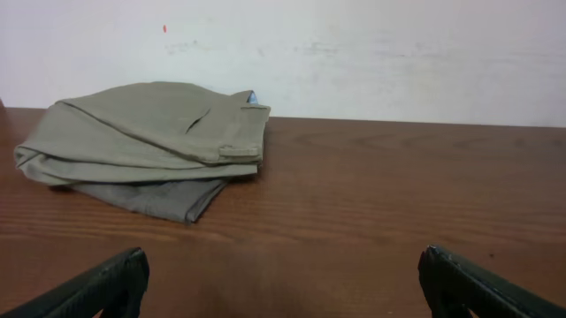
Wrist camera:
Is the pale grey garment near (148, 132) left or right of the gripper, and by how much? That's 18.2 cm to the left.
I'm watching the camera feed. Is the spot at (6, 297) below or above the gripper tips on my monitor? In the photo, the spot at (6, 297) is below the gripper tips.
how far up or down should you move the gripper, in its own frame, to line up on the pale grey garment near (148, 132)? You'd move 6.2 cm down.
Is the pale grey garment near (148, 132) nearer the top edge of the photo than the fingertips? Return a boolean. True.
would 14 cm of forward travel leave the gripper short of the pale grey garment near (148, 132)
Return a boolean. true
